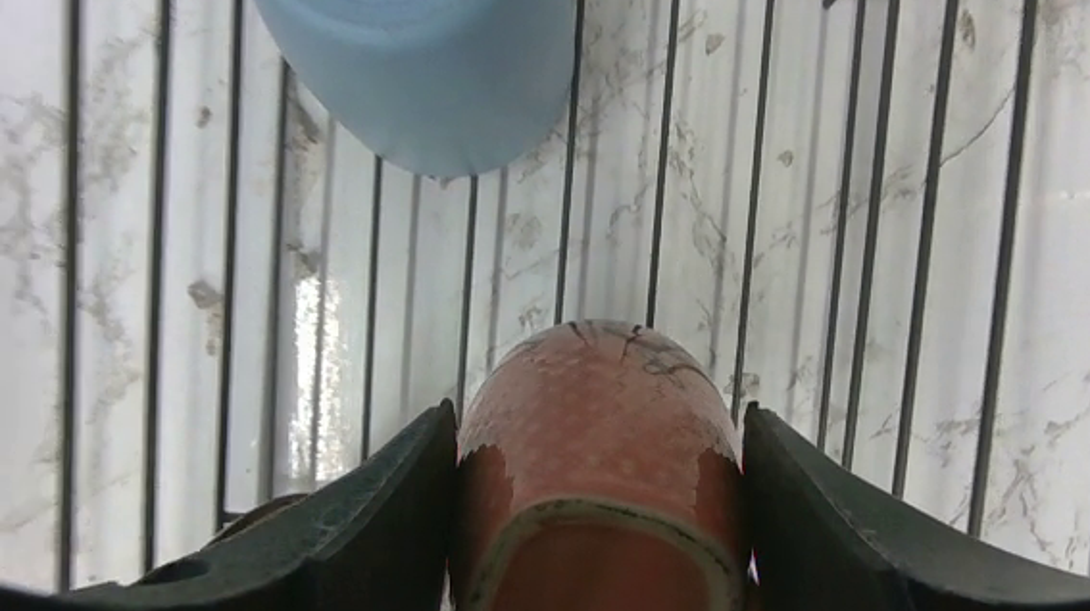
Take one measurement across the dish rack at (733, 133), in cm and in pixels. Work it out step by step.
Actual size: about 33.8 cm
Edge pixels: (62, 224), (1019, 224)
Apparent size = 1019 - 62 = 957 px
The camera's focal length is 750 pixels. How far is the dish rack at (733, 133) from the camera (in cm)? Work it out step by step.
Depth = focal length * actual size / apparent size = 750 * 33.8 / 957 = 26.5 cm
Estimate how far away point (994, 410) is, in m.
0.280
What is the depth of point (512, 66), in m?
0.162
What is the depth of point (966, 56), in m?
0.269
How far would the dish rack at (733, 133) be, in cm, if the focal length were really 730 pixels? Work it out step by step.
Depth = focal length * actual size / apparent size = 730 * 33.8 / 957 = 25.8 cm
